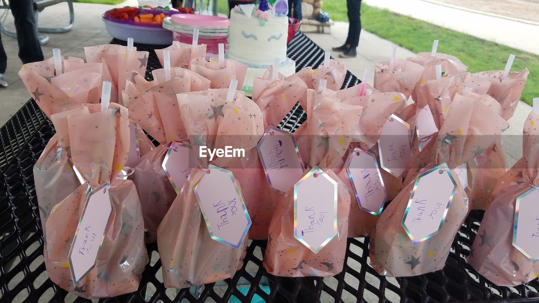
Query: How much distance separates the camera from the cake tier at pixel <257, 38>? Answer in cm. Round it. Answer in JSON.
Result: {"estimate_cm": 151}
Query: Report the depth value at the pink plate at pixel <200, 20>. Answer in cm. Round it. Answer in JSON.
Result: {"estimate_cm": 179}
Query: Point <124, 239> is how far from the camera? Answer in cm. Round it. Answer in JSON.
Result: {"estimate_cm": 86}
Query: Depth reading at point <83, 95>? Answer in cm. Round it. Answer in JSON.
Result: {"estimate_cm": 91}
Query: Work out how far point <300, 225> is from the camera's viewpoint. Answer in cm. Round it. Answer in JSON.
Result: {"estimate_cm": 91}
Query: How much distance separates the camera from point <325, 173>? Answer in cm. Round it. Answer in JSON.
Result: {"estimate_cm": 93}
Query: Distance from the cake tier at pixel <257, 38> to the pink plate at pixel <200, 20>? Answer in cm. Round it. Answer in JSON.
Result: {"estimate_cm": 37}
